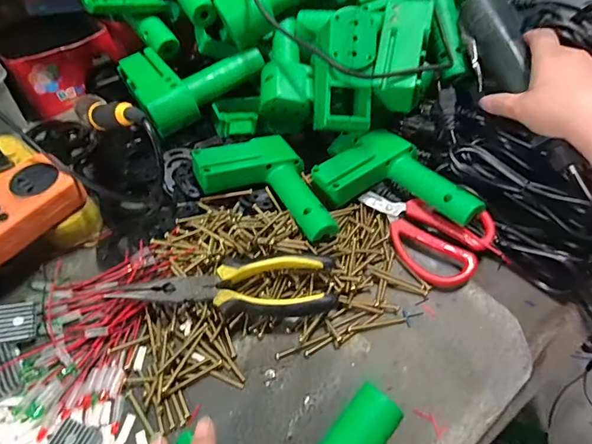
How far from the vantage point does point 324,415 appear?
30.2 cm

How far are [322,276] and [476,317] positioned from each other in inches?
5.72

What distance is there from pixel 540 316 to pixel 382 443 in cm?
21.1

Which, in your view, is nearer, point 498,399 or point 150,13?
point 498,399

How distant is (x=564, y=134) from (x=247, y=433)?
365mm

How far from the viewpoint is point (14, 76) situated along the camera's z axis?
49.1cm

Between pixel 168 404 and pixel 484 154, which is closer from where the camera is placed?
pixel 168 404

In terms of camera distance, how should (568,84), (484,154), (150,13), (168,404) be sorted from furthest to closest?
1. (150,13)
2. (484,154)
3. (568,84)
4. (168,404)

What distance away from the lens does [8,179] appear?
1.188ft

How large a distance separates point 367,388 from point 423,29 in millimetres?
354

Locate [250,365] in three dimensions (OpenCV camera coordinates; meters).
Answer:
(-0.038, 0.120, 0.330)

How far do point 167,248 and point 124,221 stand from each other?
0.072m

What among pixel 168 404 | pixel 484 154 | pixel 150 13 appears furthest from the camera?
pixel 150 13

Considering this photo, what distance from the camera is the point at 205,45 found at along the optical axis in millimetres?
493

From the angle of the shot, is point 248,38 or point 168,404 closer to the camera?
point 168,404

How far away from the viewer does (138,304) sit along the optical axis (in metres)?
0.352

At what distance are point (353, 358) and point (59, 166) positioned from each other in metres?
0.322

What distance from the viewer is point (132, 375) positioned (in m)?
0.325

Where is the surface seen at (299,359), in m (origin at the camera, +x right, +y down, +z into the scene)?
(0.003, 0.116, 0.331)

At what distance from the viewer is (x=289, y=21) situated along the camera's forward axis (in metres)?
0.477

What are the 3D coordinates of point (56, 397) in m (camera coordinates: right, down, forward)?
(-0.185, 0.135, 0.303)

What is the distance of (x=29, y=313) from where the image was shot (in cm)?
34.5

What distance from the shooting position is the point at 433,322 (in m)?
0.359
